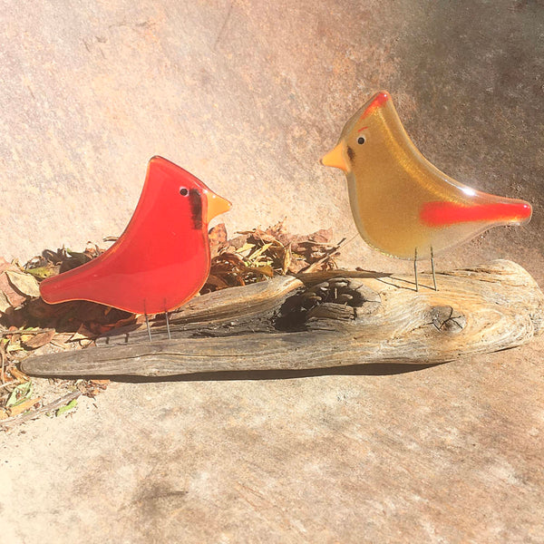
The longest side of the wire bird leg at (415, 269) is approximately 3 cm.
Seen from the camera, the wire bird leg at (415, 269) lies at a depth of 55 cm.
